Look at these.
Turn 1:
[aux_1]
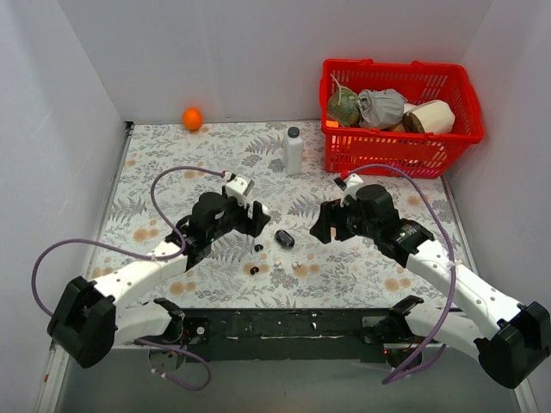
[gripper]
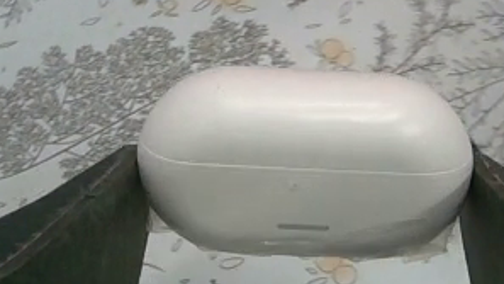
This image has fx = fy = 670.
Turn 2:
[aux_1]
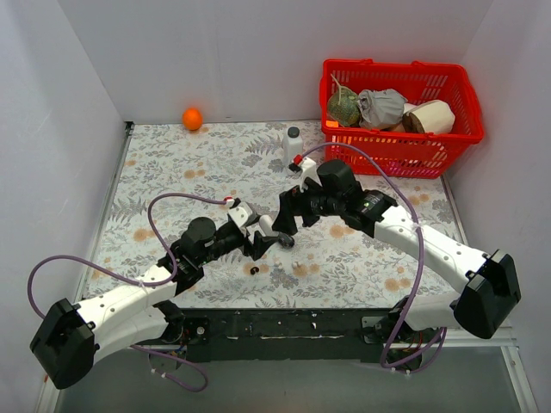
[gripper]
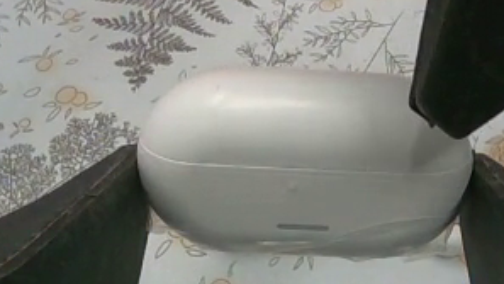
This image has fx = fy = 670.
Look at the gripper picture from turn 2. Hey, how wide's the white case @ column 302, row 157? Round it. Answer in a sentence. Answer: The white case @ column 302, row 157 has a width of 4 cm.
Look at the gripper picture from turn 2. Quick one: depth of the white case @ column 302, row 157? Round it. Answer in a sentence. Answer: The white case @ column 302, row 157 is at a depth of 12 cm.
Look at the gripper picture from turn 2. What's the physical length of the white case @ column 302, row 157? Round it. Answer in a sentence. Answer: The maximum extent of the white case @ column 302, row 157 is roughly 6 cm.
